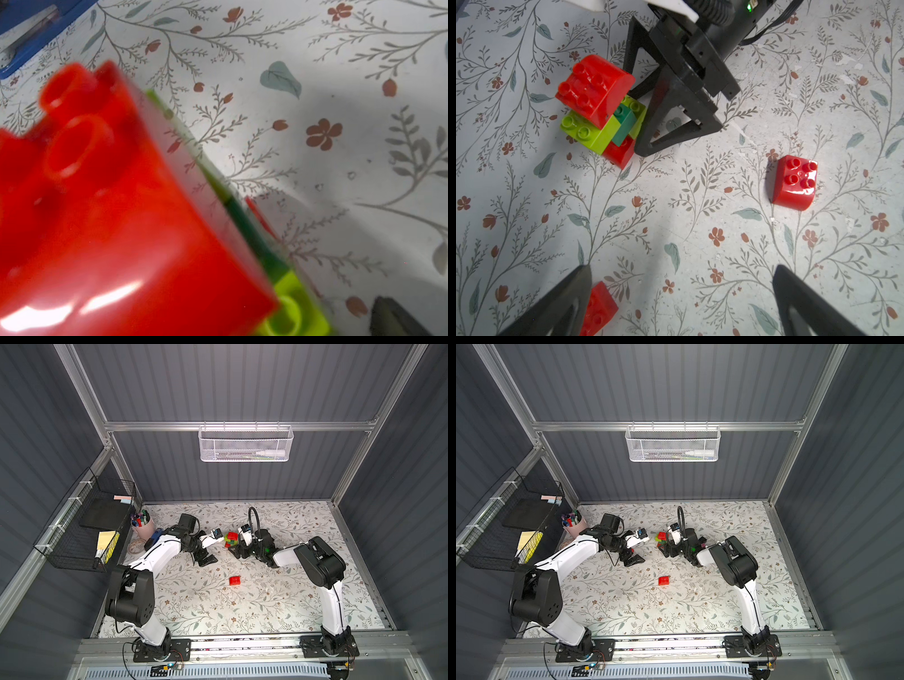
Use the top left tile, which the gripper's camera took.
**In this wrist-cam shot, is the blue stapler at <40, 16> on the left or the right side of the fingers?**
Left

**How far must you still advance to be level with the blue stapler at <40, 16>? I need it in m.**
Around 0.304 m

